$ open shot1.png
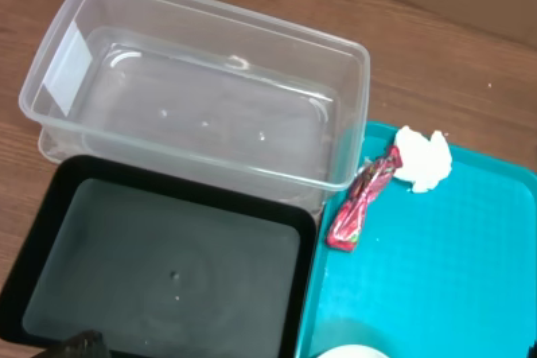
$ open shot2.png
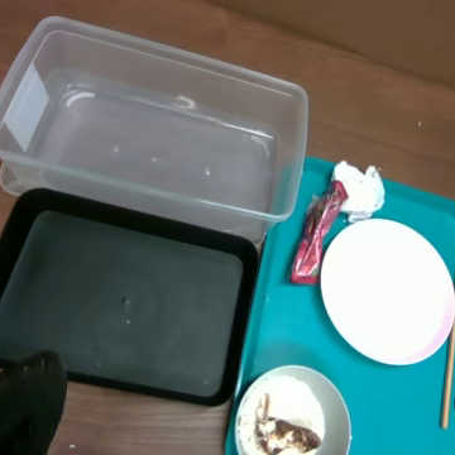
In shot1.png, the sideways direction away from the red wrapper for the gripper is left.
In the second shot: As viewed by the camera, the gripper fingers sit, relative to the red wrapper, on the left.
